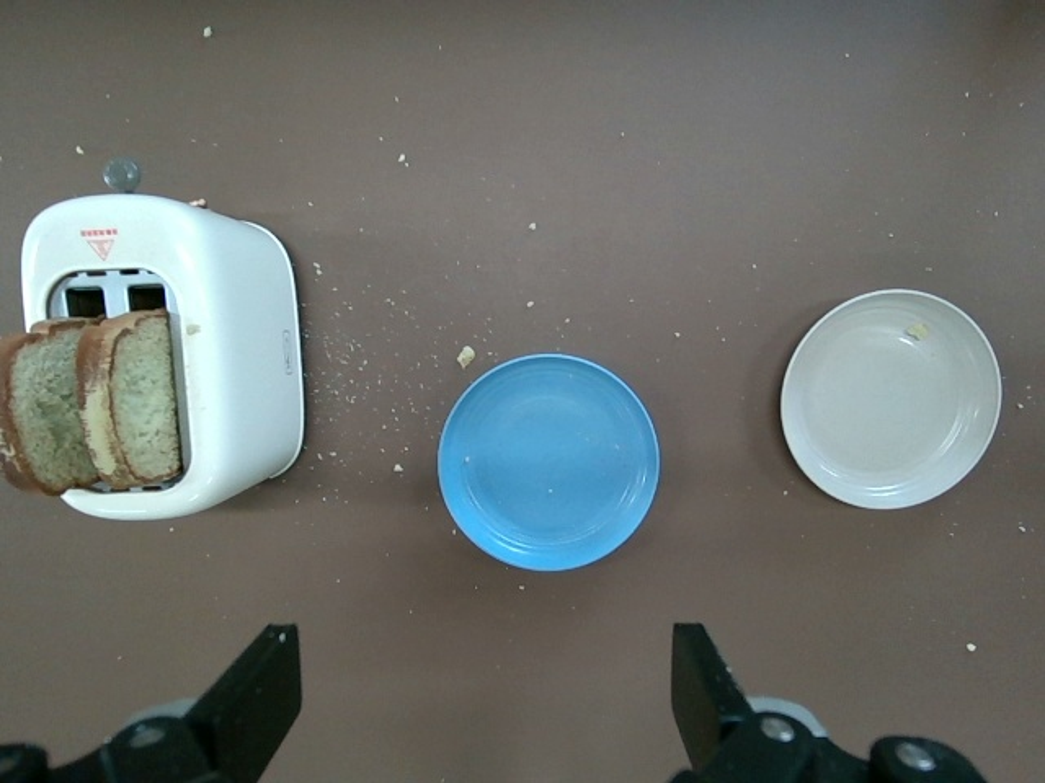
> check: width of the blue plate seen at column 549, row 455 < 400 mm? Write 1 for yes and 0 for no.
1
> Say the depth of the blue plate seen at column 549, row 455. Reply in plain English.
The depth of the blue plate seen at column 549, row 455 is 23.0 in.
